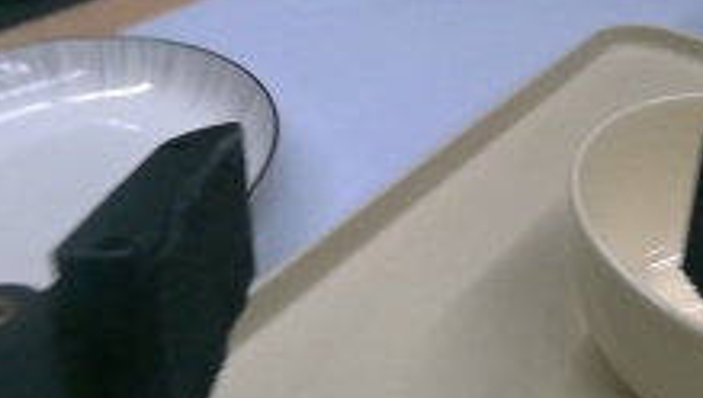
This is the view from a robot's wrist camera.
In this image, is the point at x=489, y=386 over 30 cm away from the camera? No.
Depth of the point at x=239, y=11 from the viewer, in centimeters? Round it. 45 cm.
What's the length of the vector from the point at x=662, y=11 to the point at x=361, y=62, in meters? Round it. 0.20 m.
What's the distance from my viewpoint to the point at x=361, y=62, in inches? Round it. 15 in.
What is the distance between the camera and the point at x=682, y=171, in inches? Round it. 10 in.
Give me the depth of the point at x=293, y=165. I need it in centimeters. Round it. 32 cm.
